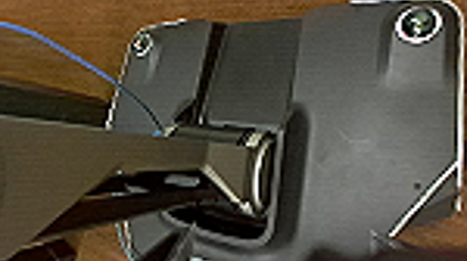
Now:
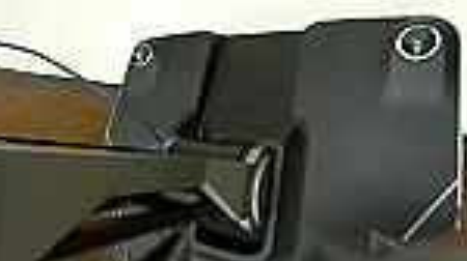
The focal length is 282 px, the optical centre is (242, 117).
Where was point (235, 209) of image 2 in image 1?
[235, 191]
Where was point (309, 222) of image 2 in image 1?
[309, 205]
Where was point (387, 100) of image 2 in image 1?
[387, 84]
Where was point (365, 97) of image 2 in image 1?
[365, 81]
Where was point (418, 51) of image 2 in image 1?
[418, 32]
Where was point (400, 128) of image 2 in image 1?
[400, 112]
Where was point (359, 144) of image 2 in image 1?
[359, 128]
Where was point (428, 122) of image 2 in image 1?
[428, 105]
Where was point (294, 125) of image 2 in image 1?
[294, 110]
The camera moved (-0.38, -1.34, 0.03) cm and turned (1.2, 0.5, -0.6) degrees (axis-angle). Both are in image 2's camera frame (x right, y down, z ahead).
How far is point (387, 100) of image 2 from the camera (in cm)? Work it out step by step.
In image 1: (387, 84)
Lens distortion: small
With the camera's turn undone = (387, 84) rotated by (-1.2, -0.5, 0.6) degrees = (384, 92)
Disparity in y = 92 − 100 = -8 px, too small to triangulate
Depth ≈ 40.9 cm
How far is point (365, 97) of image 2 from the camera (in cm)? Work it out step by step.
In image 1: (365, 81)
Lens distortion: small
With the camera's turn undone = (365, 81) rotated by (-1.2, -0.5, 0.6) degrees = (362, 88)
Disparity in y = 88 − 97 = -9 px, too small to triangulate
Depth ≈ 42.1 cm
